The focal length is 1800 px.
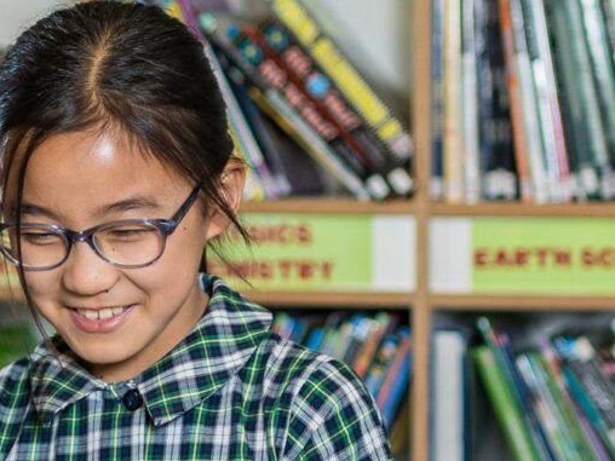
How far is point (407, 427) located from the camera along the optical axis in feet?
8.43

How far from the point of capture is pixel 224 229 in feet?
4.60

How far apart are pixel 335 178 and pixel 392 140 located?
0.62ft

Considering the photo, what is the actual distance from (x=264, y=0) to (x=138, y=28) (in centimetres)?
129

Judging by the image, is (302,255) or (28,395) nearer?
(28,395)

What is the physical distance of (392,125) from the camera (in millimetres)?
2475

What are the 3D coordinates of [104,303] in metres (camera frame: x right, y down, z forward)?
(-0.14, 0.05, 1.27)

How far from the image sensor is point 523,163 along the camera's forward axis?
2457 mm

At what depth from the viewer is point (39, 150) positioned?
1279mm

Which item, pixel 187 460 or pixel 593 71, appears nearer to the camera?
pixel 187 460

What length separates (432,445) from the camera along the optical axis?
2522mm

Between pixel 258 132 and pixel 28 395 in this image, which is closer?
pixel 28 395

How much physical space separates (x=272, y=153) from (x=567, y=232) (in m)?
0.42

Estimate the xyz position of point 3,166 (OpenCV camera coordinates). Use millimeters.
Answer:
(-224, -47, 1317)

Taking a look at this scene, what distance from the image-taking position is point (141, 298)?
1.29 m

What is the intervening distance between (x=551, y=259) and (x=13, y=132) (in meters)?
1.25

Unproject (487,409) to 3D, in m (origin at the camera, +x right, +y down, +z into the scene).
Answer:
(0.26, 0.26, 2.67)

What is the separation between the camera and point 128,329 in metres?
1.29

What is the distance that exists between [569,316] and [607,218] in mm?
307

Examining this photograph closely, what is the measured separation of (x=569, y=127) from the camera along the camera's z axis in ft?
8.04
